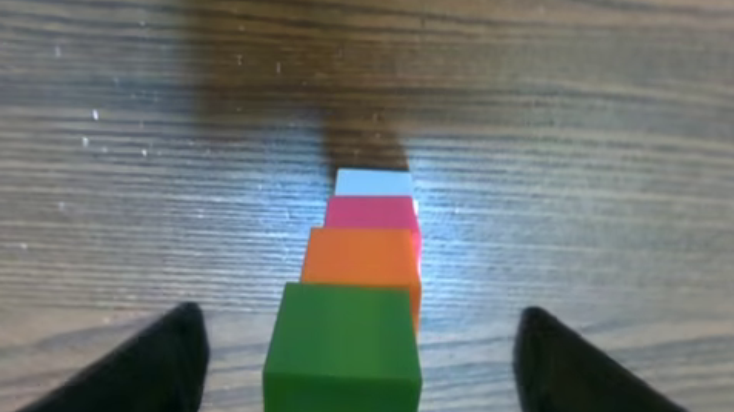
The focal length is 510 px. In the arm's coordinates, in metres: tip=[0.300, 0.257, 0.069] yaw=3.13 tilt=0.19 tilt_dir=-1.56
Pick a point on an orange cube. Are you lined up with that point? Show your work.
Orange cube: at (360, 262)
Spot straight below the gripper: (359, 330)
Offset right in the image ≈ 0.000 m
Offset up in the image ≈ 0.006 m
Image right, in the arm's axes = (cos(yaw), sin(yaw)) = (cos(3.13), sin(3.13)) = (-1.000, 0.012)
Image up, in the arm's axes = (-sin(yaw), cos(yaw)) = (-0.012, -1.000)
Move = offset right * image right + offset up * image up = 0.000 * (-1.000, 0.012) + 0.006 * (-0.012, -1.000) = (0.000, -0.006) m
Goal = tip + move = (0.300, 0.257) + (0.000, -0.006) = (0.300, 0.251) m
Length of the move = sqrt(0.000^2 + (-0.006)^2) = 0.006 m
Lined up (within 0.02 m)? 0.006 < 0.02, so yes
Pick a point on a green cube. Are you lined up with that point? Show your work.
Green cube: at (342, 354)
Spot straight below the gripper: (359, 330)
Offset right in the image ≈ -0.002 m
Offset up in the image ≈ 0.005 m (as if seen from straight overhead; perspective puts the point's pixel below the landing spot)
Image right, in the arm's axes = (cos(yaw), sin(yaw)) = (cos(3.13), sin(3.13)) = (-1.000, 0.012)
Image up, in the arm's axes = (-sin(yaw), cos(yaw)) = (-0.012, -1.000)
Move = offset right * image right + offset up * image up = -0.002 * (-1.000, 0.012) + 0.005 * (-0.012, -1.000) = (0.002, -0.005) m
Goal = tip + move = (0.300, 0.257) + (0.002, -0.005) = (0.302, 0.252) m
Length of the move = sqrt(0.002^2 + (-0.005)^2) = 0.005 m
Lined up (within 0.02 m)? 0.005 < 0.02, so yes
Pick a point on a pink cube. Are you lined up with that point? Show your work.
Pink cube: at (370, 214)
Spot straight below the gripper: (359, 330)
Offset right in the image ≈ 0.002 m
Offset up in the image ≈ 0.007 m
Image right, in the arm's axes = (cos(yaw), sin(yaw)) = (cos(3.13), sin(3.13)) = (-1.000, 0.012)
Image up, in the arm's axes = (-sin(yaw), cos(yaw)) = (-0.012, -1.000)
Move = offset right * image right + offset up * image up = 0.002 * (-1.000, 0.012) + 0.007 * (-0.012, -1.000) = (-0.002, -0.007) m
Goal = tip + move = (0.300, 0.257) + (-0.002, -0.007) = (0.298, 0.250) m
Length of the move = sqrt((-0.002)^2 + (-0.007)^2) = 0.007 m
Lined up (within 0.02 m)? 0.007 < 0.02, so yes
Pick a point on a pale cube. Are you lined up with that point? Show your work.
Pale cube: at (373, 182)
Spot straight below the gripper: (359, 330)
Offset right in the image ≈ 0.004 m
Offset up in the image ≈ 0.004 m
Image right, in the arm's axes = (cos(yaw), sin(yaw)) = (cos(3.13), sin(3.13)) = (-1.000, 0.012)
Image up, in the arm's axes = (-sin(yaw), cos(yaw)) = (-0.012, -1.000)
Move = offset right * image right + offset up * image up = 0.004 * (-1.000, 0.012) + 0.004 * (-0.012, -1.000) = (-0.004, -0.004) m
Goal = tip + move = (0.300, 0.257) + (-0.004, -0.004) = (0.296, 0.253) m
Length of the move = sqrt((-0.004)^2 + (-0.004)^2) = 0.006 m
Lined up (within 0.02 m)? 0.006 < 0.02, so yes
